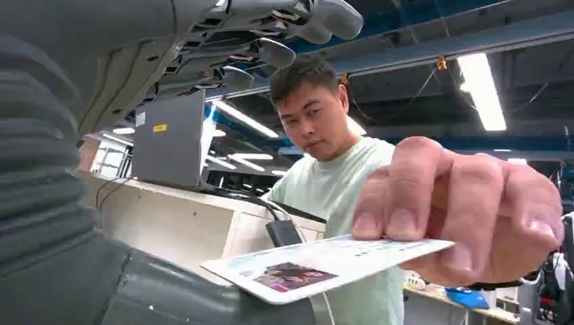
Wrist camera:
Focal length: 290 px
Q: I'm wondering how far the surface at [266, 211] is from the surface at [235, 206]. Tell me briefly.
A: About 4.7 cm.
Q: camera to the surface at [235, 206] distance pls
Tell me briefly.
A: Maybe 40.0 cm.
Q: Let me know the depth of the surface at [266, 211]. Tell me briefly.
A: I'd say 42.4 cm.
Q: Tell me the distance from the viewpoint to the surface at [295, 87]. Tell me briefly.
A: I'd say 55.4 cm.
